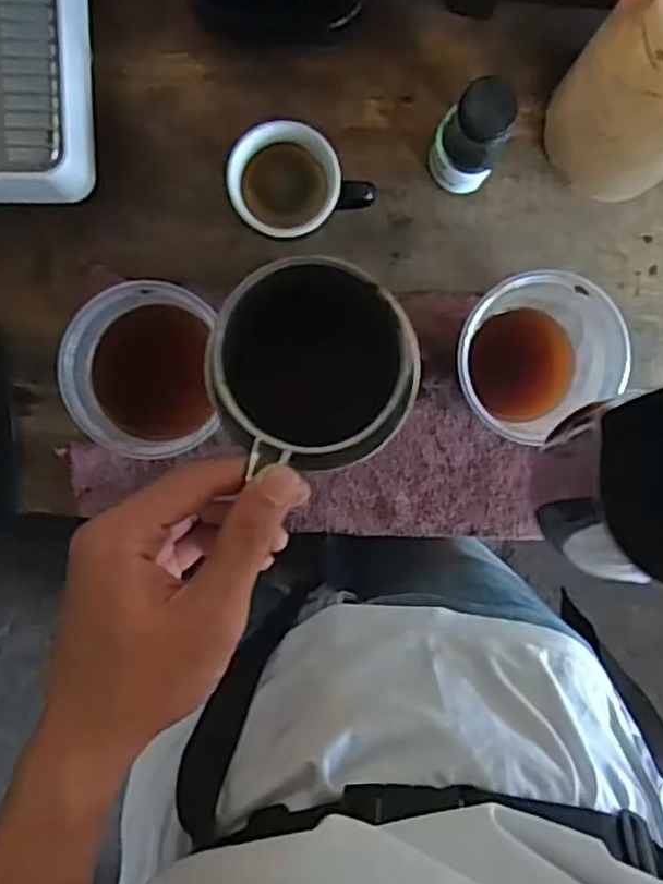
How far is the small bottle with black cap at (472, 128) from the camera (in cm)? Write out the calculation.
Opposite edges: (503, 77), (443, 190)
True size ≈ 7.5 cm
Apparent size = √((503 - 443)² + (190 - 77)²) = 128 px
Focal length ≈ 770 px
Depth = focal length · true size / apparent size = 770 · 7.5 / 128 = 45.1 cm
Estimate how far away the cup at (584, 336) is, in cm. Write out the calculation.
Opposite edges: (539, 270), (539, 446)
True size ≈ 10.3 cm
Apparent size = 446 - 270 = 176 px
Depth = focal length · true size / apparent size = 770 · 10.3 / 176 = 45.1 cm
